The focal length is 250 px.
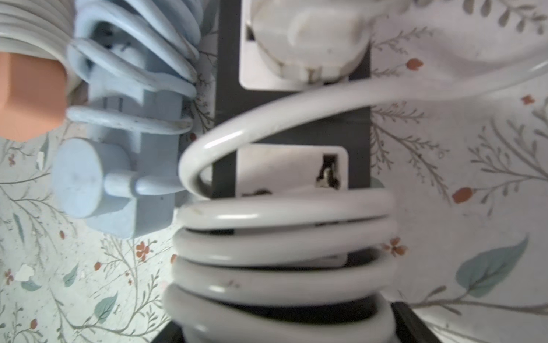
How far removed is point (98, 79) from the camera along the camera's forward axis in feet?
0.475

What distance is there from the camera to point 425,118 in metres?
0.112

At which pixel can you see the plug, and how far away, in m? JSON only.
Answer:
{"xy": [309, 18], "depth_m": 0.054}

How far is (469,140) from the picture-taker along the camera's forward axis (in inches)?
4.10

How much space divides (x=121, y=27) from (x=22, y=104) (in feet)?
0.321

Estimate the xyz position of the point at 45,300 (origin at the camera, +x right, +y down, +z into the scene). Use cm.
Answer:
(-19.7, 10.5, 23.2)

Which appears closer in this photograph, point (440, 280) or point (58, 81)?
point (440, 280)

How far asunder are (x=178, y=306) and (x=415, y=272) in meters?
0.104

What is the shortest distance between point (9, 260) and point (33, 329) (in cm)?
6.8

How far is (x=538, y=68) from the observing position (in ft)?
0.311

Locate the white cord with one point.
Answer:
[282,274]

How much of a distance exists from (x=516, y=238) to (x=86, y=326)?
11.38 inches

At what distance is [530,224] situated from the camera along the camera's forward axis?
94mm

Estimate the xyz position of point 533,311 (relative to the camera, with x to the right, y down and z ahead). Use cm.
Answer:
(10.8, 5.4, 9.2)

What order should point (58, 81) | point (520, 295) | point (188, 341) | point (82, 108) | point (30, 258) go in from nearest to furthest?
1. point (188, 341)
2. point (520, 295)
3. point (82, 108)
4. point (58, 81)
5. point (30, 258)

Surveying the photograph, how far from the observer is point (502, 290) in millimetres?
96

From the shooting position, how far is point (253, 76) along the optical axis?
75 millimetres

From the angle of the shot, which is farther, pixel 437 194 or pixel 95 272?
pixel 95 272

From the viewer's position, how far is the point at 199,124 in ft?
0.553
